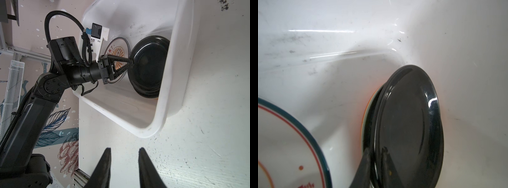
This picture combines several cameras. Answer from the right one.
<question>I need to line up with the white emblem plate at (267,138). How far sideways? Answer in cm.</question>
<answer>Left by 8.2cm</answer>
